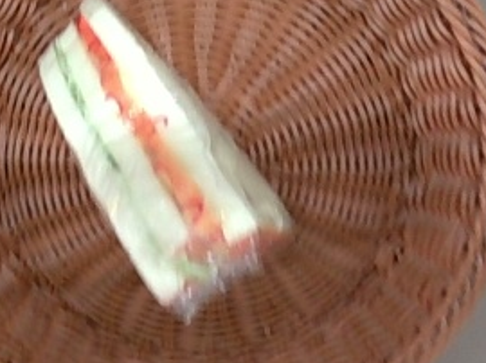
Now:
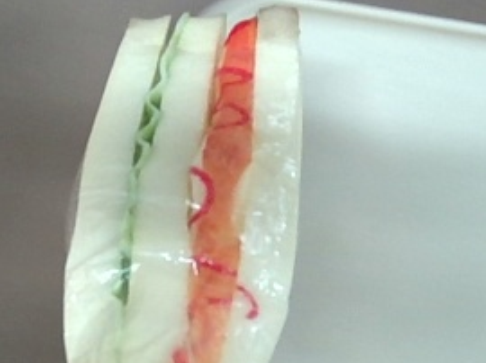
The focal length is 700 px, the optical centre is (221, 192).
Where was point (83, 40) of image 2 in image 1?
out of view
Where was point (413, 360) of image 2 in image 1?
out of view
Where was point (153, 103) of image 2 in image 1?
out of view
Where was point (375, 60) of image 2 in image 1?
out of view
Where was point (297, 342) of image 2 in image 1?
out of view
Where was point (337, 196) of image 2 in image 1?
out of view
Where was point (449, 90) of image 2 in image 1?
out of view
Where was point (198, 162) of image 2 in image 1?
out of view
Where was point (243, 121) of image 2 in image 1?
out of view
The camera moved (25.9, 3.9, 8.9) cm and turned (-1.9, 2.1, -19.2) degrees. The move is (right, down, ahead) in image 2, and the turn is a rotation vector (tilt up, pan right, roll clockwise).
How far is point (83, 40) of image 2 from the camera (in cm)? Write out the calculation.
Same point in image 1: out of view, so can't triangulate
Depth ~ 27.8 cm
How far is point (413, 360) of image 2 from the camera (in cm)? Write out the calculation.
Same point in image 1: out of view, so can't triangulate
Depth ~ 30.5 cm
